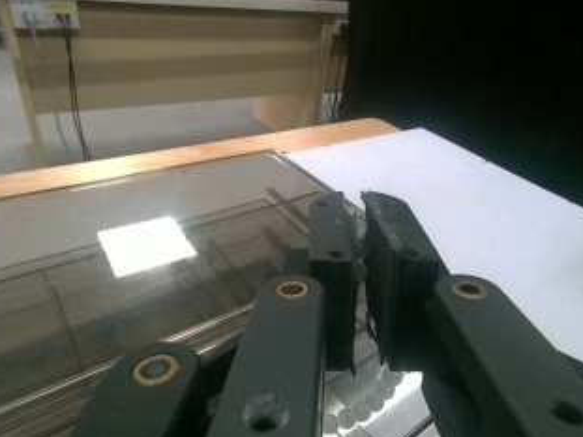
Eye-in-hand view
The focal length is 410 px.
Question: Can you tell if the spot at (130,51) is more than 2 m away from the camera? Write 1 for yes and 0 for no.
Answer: 0

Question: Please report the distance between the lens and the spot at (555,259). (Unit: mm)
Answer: The depth of the spot at (555,259) is 374 mm.

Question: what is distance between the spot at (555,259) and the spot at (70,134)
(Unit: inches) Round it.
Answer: The actual distance between the spot at (555,259) and the spot at (70,134) is close to 63 in.

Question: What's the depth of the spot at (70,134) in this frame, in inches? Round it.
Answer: The camera sees the spot at (70,134) at a depth of 59 in.

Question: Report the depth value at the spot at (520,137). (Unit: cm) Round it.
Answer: The spot at (520,137) appears at a camera distance of 92 cm.

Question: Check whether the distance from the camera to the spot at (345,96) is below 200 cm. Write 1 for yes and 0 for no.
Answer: 1

